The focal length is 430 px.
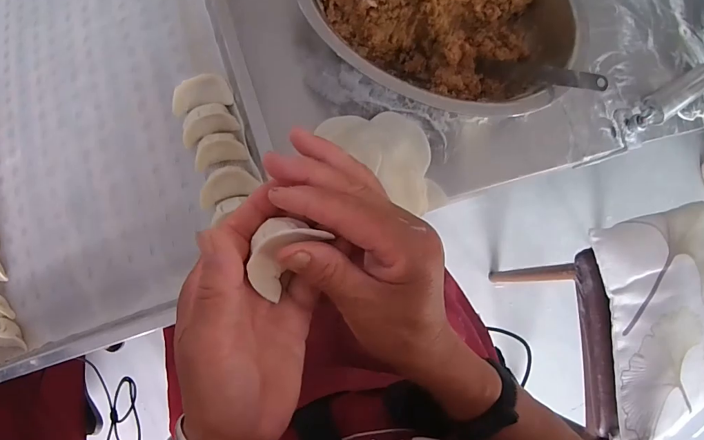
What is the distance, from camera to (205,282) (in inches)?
7.25

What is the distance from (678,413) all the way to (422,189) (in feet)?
2.024

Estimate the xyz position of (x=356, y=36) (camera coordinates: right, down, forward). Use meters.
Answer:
(0.006, -0.177, 0.386)

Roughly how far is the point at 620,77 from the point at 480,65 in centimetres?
22.1

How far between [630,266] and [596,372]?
18.5 centimetres

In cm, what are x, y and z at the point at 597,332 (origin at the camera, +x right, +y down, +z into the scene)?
(40.3, 16.9, 59.3)

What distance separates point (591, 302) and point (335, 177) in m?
0.562

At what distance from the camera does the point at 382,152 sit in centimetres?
38.6

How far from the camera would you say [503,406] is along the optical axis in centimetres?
26.2

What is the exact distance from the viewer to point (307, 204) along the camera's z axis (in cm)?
21.6

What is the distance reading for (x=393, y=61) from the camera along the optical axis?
1.339 ft

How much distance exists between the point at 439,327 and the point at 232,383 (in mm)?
120

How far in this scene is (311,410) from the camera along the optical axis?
31.9cm

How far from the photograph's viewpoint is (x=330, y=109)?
1.314ft

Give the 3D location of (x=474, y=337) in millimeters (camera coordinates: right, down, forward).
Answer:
(142, 131, 460)

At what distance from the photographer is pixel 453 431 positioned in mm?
274

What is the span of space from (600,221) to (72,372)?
1358 mm

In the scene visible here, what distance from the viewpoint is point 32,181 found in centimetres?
36.0
